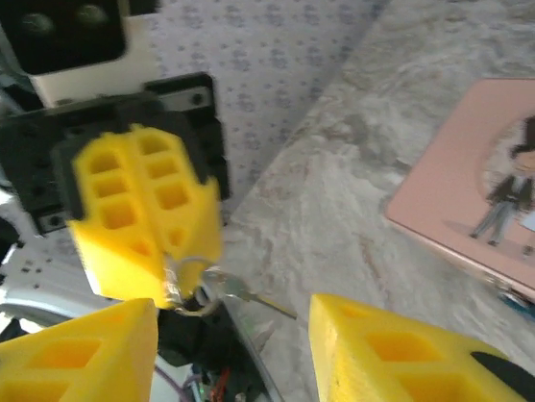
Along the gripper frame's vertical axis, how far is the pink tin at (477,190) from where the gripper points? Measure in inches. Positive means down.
3.3
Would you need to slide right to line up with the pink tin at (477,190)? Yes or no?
yes
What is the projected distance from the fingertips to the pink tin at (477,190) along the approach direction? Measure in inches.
8.4
